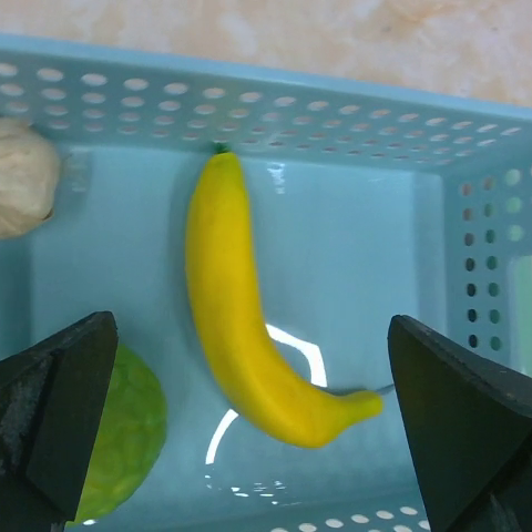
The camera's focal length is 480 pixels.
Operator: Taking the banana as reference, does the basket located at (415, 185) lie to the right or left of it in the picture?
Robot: Right
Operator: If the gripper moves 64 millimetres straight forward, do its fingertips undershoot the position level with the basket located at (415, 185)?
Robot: Yes
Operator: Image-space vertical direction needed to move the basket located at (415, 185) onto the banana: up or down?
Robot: Down
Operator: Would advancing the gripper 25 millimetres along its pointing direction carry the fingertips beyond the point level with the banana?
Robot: Yes
